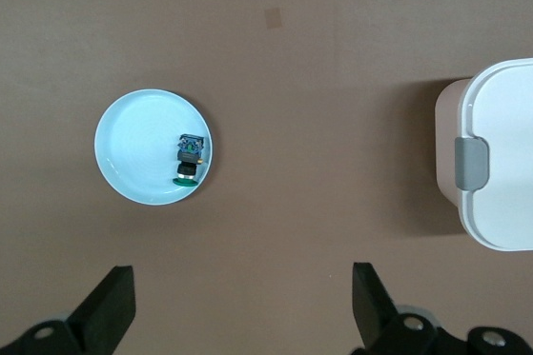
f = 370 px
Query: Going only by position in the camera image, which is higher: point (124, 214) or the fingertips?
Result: Point (124, 214).
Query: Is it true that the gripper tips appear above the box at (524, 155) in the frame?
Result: No.
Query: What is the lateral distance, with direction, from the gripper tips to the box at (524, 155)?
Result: Right 31.7 cm.
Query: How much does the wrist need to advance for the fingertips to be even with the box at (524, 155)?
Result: ~27.7 cm.
